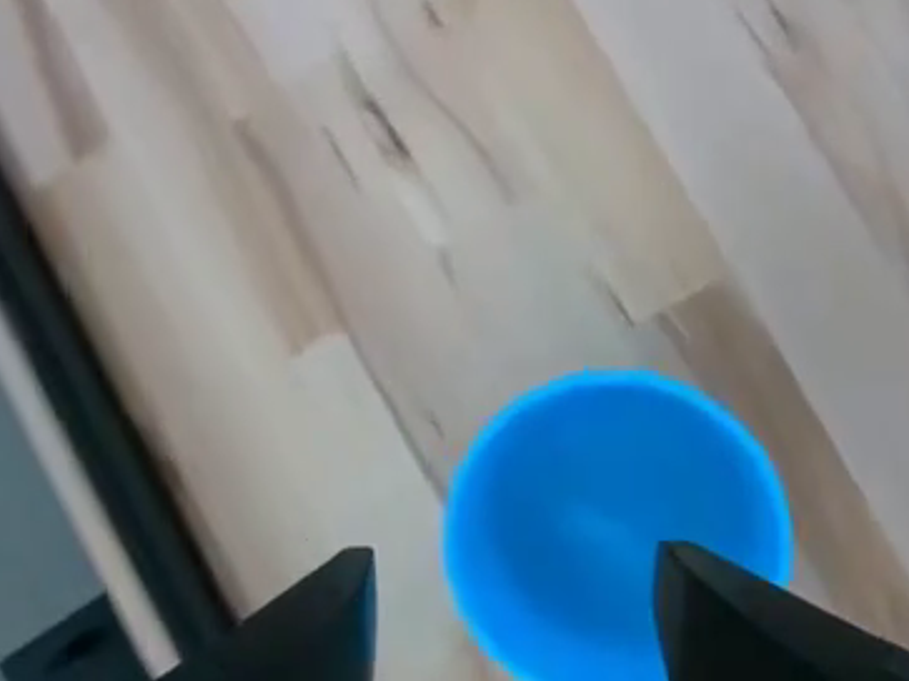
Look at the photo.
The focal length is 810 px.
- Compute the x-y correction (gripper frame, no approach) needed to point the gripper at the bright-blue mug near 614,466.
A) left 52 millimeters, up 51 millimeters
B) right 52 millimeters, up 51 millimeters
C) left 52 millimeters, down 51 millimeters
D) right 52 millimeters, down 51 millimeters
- D) right 52 millimeters, down 51 millimeters
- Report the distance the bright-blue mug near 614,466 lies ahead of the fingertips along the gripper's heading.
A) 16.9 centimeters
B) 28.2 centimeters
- A) 16.9 centimeters
